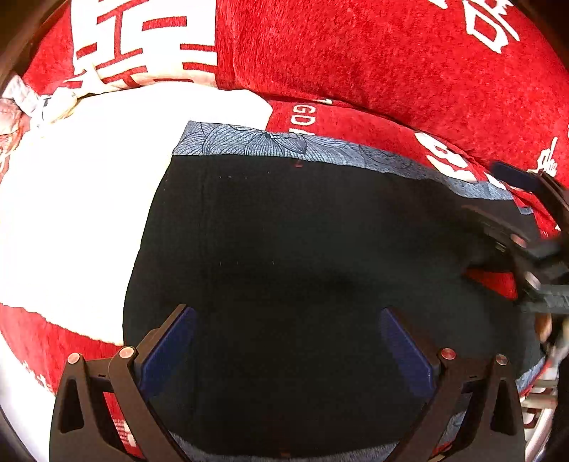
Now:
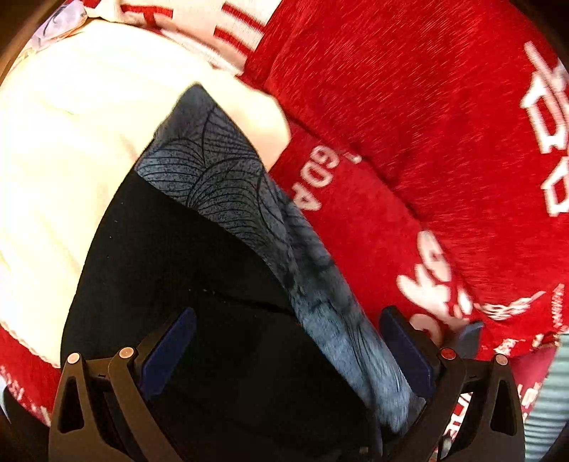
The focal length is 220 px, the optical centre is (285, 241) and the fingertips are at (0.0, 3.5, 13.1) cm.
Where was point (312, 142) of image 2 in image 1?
[290, 104]
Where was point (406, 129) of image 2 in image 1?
[340, 56]
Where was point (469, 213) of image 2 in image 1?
[431, 87]
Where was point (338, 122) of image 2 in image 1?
[298, 81]
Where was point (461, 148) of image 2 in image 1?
[383, 44]
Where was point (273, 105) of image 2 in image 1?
[250, 92]
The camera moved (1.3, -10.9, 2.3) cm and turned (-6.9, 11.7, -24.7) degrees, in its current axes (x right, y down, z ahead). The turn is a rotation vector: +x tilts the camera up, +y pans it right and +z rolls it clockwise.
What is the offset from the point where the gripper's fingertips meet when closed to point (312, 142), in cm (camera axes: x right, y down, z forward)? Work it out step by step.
In image 1: (290, 104)
Lens distortion: too large to triangulate
Depth ≈ 23.5 cm
Right of the camera ≈ 3.1 cm
Down from the camera ≈ -11.4 cm
From the fingertips = (right, down, depth) − fingertips = (3.1, -11.4, 23.5) − (0.0, 3.5, 13.1) = (3.1, -14.9, 10.4) cm
Would closing now pinch that exact spot? no
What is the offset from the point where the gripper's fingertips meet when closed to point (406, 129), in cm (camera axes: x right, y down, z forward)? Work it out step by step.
In image 1: (340, 56)
Lens distortion: too large to triangulate
Depth ≈ 17.5 cm
Right of the camera ≈ 12.1 cm
Down from the camera ≈ -11.1 cm
From the fingertips = (right, down, depth) − fingertips = (12.1, -11.1, 17.5) − (0.0, 3.5, 13.1) = (12.1, -14.6, 4.4) cm
Would closing now pinch that exact spot? no
